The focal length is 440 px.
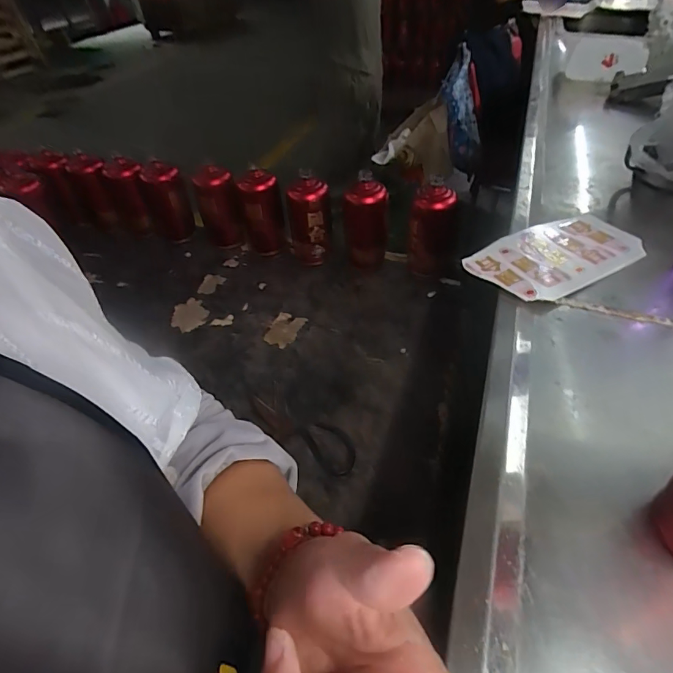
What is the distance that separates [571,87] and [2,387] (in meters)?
1.399

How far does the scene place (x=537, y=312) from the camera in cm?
53.0

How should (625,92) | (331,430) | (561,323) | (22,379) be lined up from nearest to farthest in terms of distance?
(22,379)
(561,323)
(331,430)
(625,92)

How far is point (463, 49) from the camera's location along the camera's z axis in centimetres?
119.2

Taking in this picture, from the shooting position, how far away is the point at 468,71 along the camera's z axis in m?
1.181

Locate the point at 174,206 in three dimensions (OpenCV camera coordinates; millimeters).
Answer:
(-355, -285, 975)

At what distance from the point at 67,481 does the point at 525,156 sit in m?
0.868

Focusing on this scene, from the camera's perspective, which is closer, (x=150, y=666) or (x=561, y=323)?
(x=150, y=666)

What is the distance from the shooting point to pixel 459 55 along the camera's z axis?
119.9 cm

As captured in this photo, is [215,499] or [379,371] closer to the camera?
[215,499]

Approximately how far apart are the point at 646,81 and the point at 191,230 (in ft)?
3.585

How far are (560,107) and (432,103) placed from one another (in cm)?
33.7

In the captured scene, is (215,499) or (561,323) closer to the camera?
(215,499)

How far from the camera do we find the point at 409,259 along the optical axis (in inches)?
35.21

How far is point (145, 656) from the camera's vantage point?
177 mm

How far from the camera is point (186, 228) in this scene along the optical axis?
1006mm

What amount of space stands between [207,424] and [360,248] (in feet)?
2.020

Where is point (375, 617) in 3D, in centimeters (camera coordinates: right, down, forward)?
(1.6, 11.6, 18.3)

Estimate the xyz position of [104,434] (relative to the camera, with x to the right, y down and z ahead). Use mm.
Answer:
(-105, 45, 202)

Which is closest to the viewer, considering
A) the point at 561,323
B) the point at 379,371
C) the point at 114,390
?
the point at 114,390

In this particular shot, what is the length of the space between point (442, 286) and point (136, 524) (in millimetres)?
724

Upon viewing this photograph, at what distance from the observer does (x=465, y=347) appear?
69.5 centimetres

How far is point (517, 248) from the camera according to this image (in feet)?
1.964
